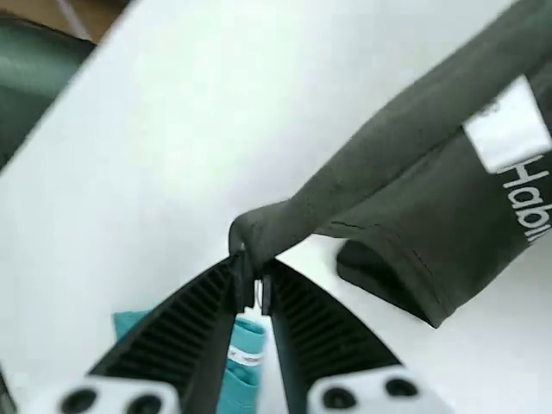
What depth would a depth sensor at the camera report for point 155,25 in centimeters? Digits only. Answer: 35.3
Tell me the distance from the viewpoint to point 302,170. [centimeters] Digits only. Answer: 31.2
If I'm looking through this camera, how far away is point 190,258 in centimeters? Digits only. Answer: 35.2
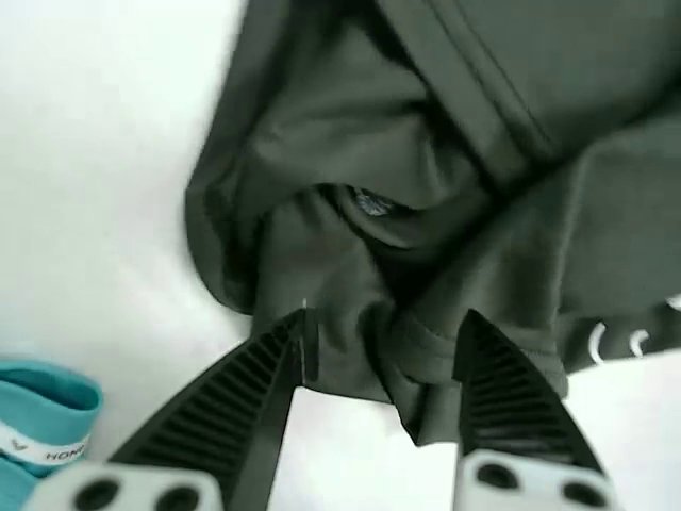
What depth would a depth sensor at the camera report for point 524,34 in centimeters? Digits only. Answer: 11.8
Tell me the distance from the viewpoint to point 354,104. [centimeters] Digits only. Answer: 12.2
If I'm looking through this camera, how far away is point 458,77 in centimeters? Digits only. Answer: 11.9
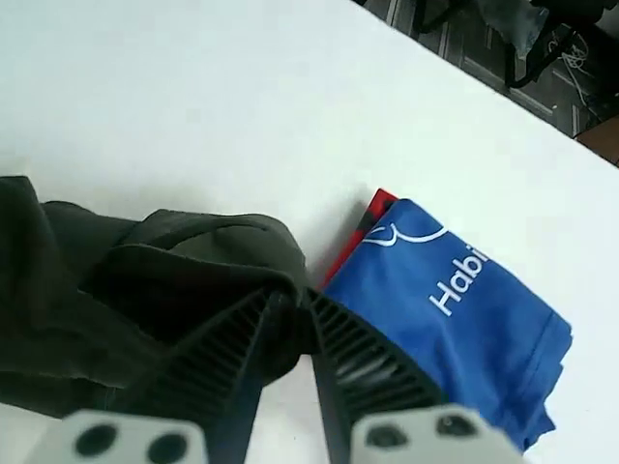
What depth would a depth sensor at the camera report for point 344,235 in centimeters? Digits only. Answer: 34.2
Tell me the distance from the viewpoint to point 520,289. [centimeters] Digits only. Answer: 30.9
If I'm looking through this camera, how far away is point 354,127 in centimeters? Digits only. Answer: 37.9
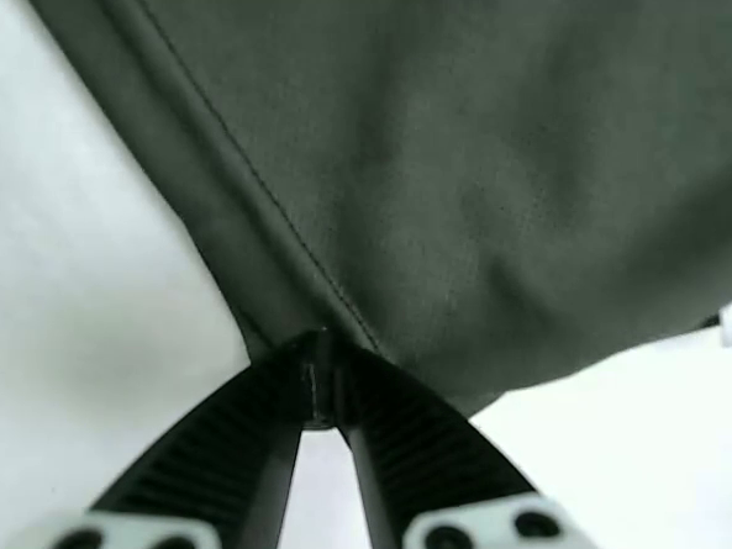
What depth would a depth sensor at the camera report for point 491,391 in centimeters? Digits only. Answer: 13.1
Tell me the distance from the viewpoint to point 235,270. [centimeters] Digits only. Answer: 12.2
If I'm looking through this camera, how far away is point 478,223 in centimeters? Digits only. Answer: 12.2
